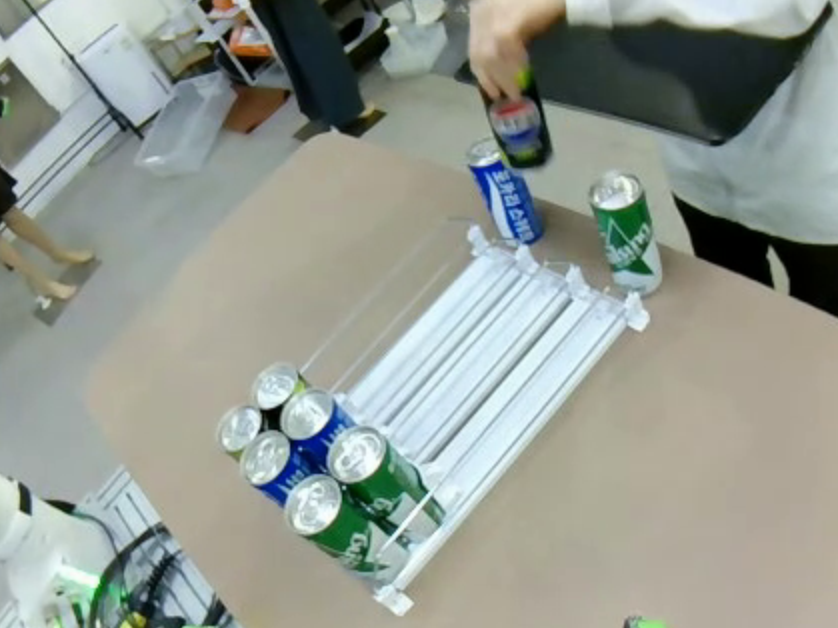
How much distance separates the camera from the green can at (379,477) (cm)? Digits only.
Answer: 62.5
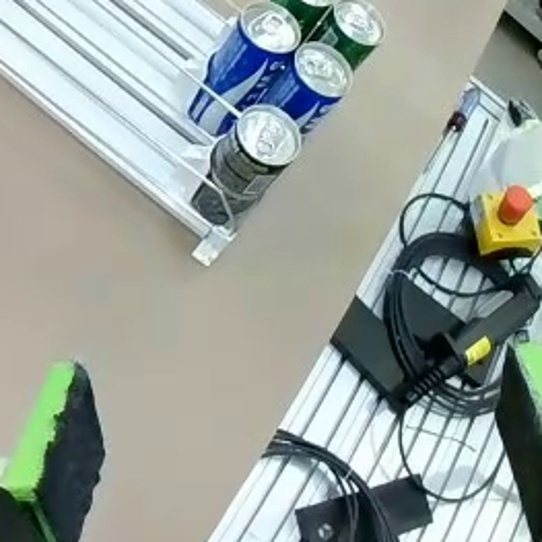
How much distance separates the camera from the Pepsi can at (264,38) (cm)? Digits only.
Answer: 57.5
